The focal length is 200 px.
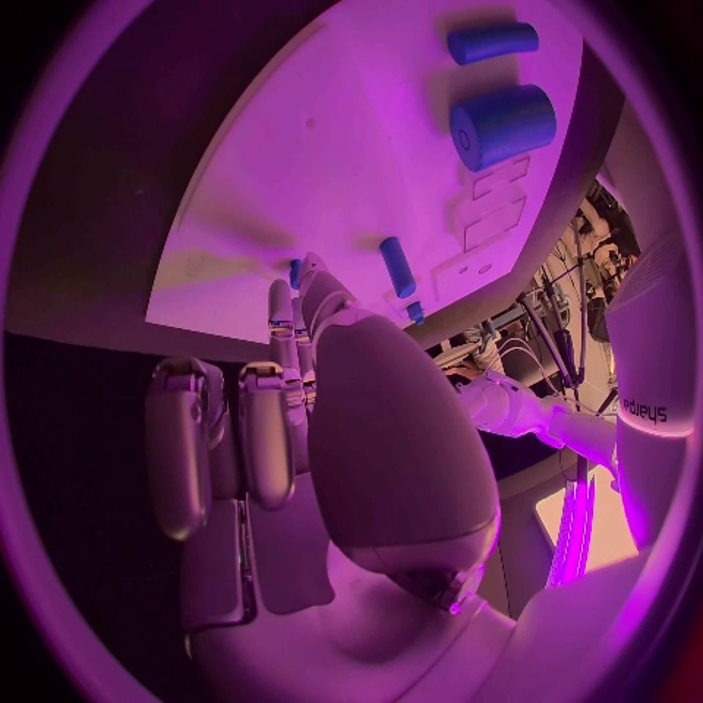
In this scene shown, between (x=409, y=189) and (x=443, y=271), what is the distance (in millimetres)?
131

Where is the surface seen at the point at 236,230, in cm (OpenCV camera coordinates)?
(-7.1, -6.3, 10.7)

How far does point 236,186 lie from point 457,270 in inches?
9.89

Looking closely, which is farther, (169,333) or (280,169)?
(169,333)

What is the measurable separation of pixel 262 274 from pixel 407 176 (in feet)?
0.415

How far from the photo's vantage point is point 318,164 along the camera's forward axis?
91 millimetres

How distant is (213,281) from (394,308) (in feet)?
0.758

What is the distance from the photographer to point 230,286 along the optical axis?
0.486 ft

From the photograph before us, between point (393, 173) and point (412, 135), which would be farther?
point (393, 173)

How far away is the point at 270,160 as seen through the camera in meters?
0.080

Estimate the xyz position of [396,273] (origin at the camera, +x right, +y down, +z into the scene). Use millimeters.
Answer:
(37, -46, 138)

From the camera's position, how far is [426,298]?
0.940 feet

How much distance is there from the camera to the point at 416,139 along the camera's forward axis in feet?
0.285

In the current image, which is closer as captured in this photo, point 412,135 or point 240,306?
point 412,135

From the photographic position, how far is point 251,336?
0.235 m

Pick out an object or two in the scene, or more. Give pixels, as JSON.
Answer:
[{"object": "small blue peg", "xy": [293, 273]}, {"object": "thick cylinder", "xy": [503, 123]}]

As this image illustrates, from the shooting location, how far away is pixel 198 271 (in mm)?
120

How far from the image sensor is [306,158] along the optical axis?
3.38 inches
